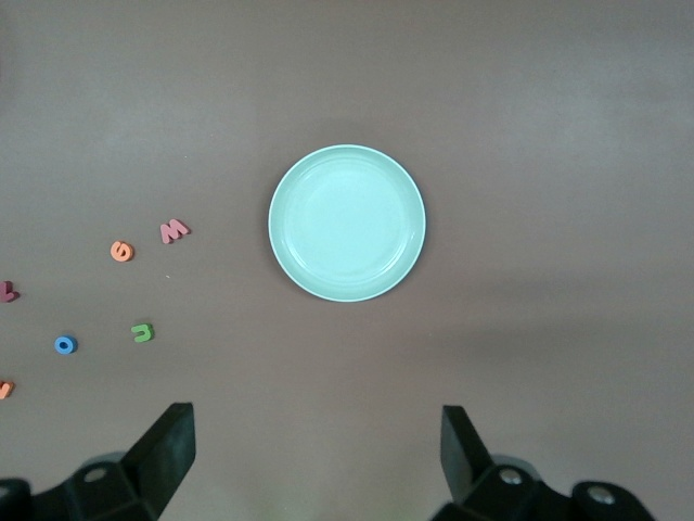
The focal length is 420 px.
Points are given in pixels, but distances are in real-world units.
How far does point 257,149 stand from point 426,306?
30.7 cm

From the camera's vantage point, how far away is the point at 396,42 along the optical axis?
51.8 centimetres

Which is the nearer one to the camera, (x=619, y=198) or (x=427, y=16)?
(x=427, y=16)

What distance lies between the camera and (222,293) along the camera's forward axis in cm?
57.1

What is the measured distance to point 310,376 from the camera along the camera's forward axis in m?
0.59

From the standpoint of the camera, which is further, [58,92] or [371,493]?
[371,493]

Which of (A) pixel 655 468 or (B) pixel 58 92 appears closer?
(B) pixel 58 92

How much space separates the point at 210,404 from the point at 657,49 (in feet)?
2.48

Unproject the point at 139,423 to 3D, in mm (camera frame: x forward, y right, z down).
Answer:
(603, -305, 234)

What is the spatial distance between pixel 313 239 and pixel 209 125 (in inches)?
7.71

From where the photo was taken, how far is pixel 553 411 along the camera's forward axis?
60.7 centimetres

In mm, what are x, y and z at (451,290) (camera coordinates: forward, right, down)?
(574, 139, 38)

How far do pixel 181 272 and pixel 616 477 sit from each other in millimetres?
700

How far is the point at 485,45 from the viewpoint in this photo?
1.707 ft

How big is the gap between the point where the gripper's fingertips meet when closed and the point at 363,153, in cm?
41.2

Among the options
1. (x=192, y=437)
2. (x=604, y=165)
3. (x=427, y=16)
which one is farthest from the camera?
(x=604, y=165)

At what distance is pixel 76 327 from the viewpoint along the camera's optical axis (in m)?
0.58

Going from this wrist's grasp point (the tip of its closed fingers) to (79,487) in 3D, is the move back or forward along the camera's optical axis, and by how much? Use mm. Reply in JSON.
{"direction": "back", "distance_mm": 63}

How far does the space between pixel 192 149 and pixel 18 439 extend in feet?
1.62

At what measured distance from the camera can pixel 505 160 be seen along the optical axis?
54.5 cm

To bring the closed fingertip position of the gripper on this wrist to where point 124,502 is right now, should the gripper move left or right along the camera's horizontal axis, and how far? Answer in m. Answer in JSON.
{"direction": "left", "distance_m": 0.042}

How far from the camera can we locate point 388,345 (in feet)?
1.93

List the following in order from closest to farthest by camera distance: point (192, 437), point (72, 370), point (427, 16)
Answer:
point (192, 437)
point (427, 16)
point (72, 370)

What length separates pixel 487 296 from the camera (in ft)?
1.89

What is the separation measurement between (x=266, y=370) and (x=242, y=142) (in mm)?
311

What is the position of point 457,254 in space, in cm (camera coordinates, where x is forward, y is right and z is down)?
(56.5, 14.4, -1.0)

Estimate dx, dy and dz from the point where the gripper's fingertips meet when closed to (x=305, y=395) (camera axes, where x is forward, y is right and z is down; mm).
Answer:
(435, -53, 131)
